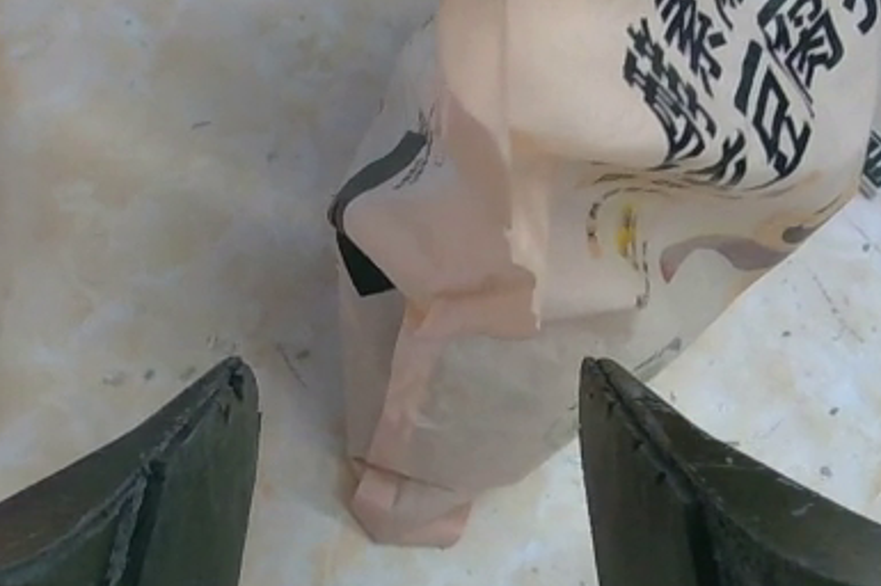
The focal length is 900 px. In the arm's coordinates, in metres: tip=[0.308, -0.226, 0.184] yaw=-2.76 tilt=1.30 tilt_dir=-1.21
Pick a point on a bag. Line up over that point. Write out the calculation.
Bag: at (623, 120)
Where the gripper would land: (381, 527)
Error right in the image ≈ 0.027 m
Error up in the image ≈ 0.029 m
Image right, in the arm's axes = (cos(yaw), sin(yaw)) = (cos(-2.76), sin(-2.76)) = (-0.928, -0.372)
Image up, in the arm's axes = (-sin(yaw), cos(yaw)) = (0.372, -0.928)
Move = error right × image right + error up × image up = 0.027 × (-0.928, -0.372) + 0.029 × (0.372, -0.928) = (-0.014, -0.037) m
New position = tip + move = (0.308, -0.226) + (-0.014, -0.037) = (0.294, -0.263) m
Distance to move = √((-0.014)² + (-0.037)²) = 0.040 m
Lined up before moving (within 0.02 m)? 0.040 ≥ 0.02, so no
